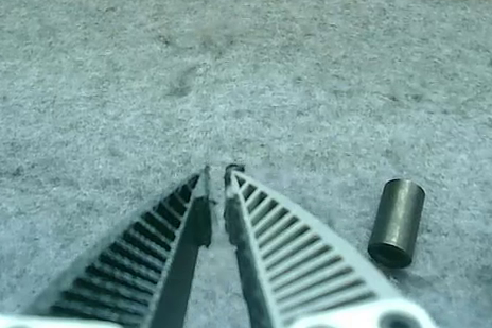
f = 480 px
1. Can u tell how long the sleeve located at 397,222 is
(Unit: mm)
~39 millimeters.
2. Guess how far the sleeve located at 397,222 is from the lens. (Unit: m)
~0.198 meters.
